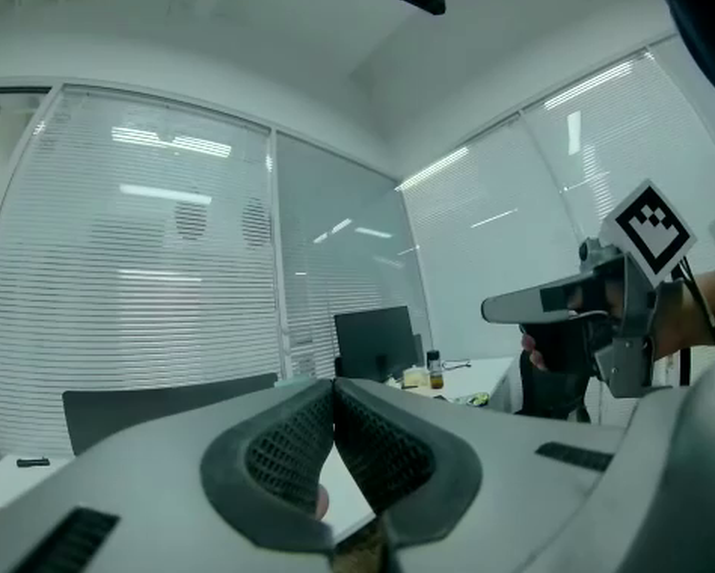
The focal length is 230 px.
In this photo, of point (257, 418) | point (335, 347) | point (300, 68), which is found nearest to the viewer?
point (257, 418)

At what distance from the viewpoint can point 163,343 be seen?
0.672 meters

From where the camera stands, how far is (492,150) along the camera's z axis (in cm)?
135.7

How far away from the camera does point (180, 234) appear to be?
0.770 meters

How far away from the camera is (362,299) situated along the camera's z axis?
4.597 ft

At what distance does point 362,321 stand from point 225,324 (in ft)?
2.189

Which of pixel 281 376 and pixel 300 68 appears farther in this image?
pixel 300 68

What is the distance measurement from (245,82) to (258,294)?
144.4 cm

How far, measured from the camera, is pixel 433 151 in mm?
1634

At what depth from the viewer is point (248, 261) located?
96.7 centimetres

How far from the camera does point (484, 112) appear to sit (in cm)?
133.1

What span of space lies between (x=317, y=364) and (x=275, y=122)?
1.452 metres

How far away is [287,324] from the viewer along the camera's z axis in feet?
3.421

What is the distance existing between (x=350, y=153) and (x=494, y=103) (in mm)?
1173

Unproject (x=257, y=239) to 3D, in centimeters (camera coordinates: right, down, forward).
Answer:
(-48.3, -22.8, 101.5)

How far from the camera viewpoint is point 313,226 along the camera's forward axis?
49.05 inches

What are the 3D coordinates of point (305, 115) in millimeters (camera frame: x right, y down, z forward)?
(-356, -1243, 1364)

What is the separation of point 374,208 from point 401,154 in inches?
25.93

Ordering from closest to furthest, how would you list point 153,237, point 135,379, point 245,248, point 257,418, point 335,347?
1. point 257,418
2. point 135,379
3. point 153,237
4. point 245,248
5. point 335,347

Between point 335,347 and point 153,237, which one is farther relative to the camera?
point 335,347

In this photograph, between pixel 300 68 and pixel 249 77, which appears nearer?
pixel 249 77

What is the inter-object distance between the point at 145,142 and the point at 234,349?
1.057 metres

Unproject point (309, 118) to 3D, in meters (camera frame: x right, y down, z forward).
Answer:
(-0.326, -1.231, 1.388)
